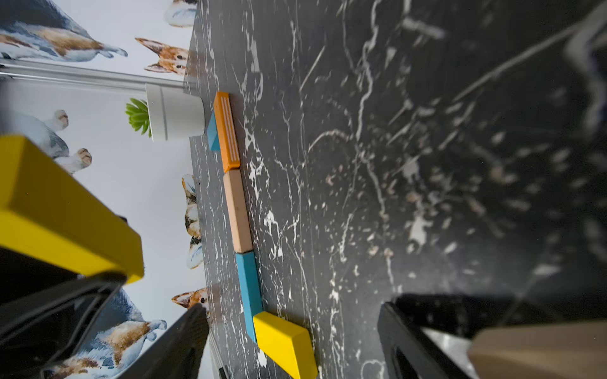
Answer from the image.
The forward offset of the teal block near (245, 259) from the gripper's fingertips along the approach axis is 0.106 m.
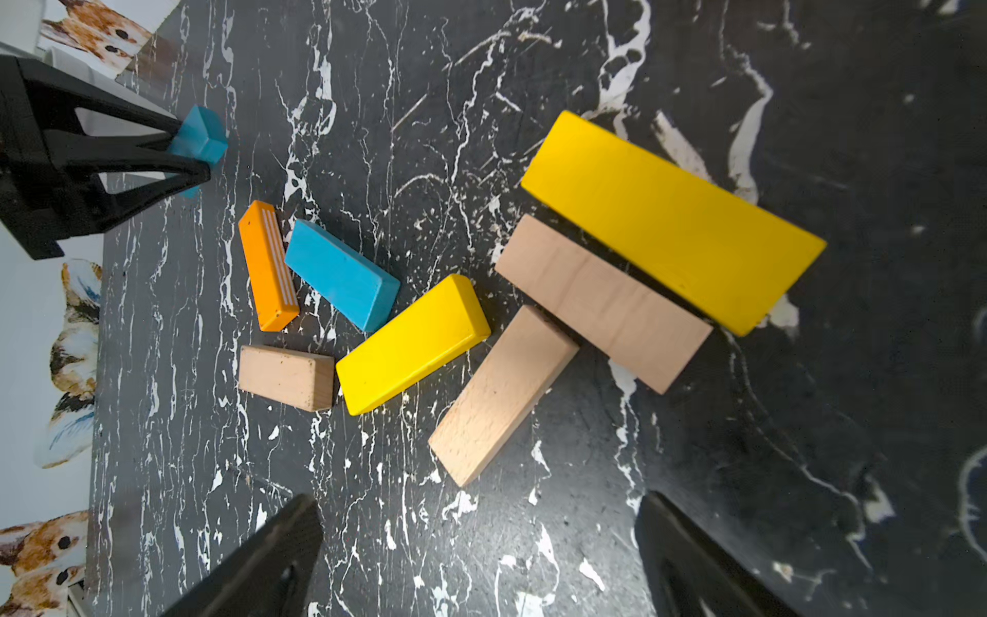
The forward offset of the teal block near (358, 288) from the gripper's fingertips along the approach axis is 0.111 m.
